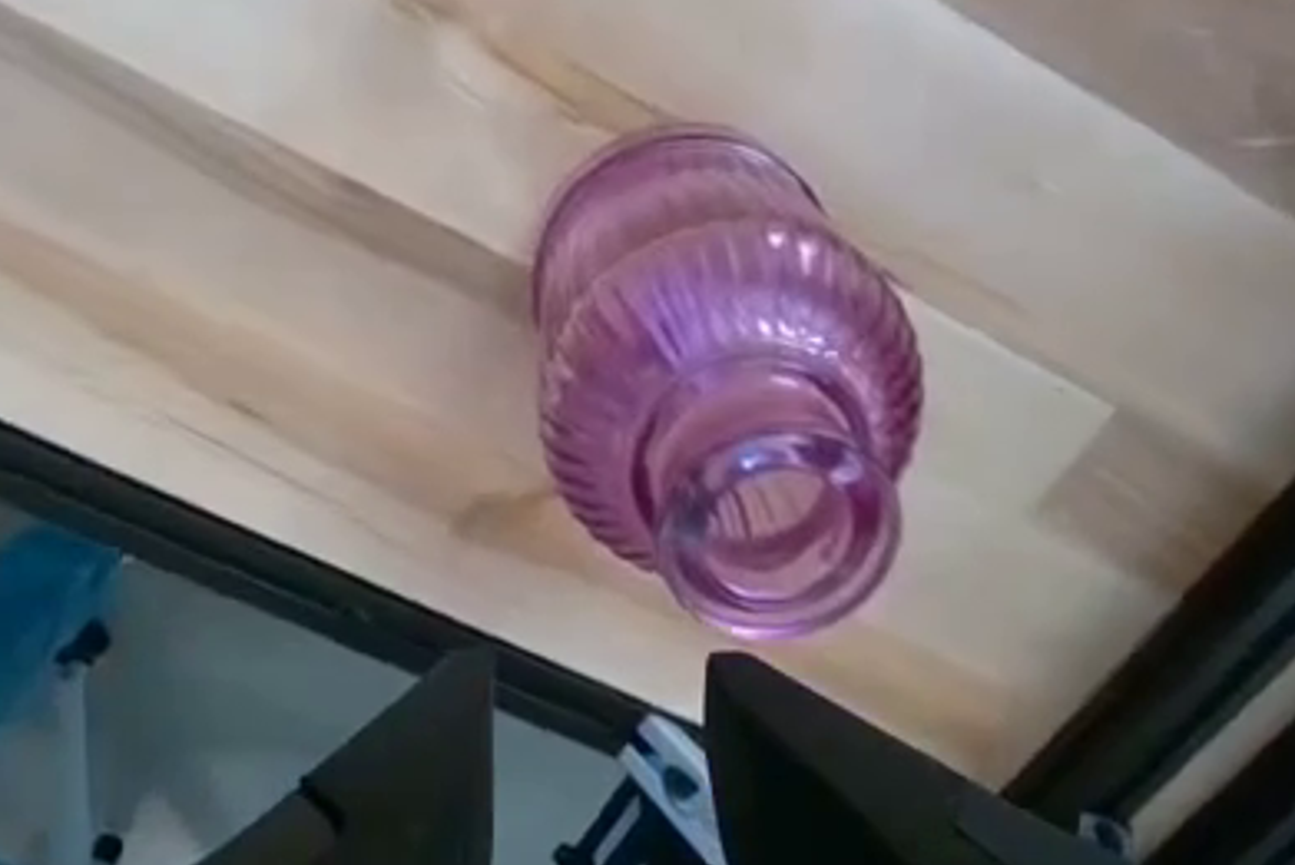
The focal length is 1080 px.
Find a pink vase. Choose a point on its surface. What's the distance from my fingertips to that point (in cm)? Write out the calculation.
Where the fingertips would meet: at (618, 689), depth ≈ 10.9 cm
Pink vase: at (726, 336), depth ≈ 15.5 cm
Ahead = object depth - fingertip depth = 15.5 - 10.9 = 4.6 cm
Right of the fingertips ≈ 2.0 cm
Down from the fingertips ≈ -4.3 cm
Distance = √(ahead² + right² + down²) = √(4.6² + 2.0² + (-4.3)²) = 6.6 cm
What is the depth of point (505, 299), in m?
0.253
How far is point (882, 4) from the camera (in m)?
0.220
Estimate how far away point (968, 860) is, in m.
0.063
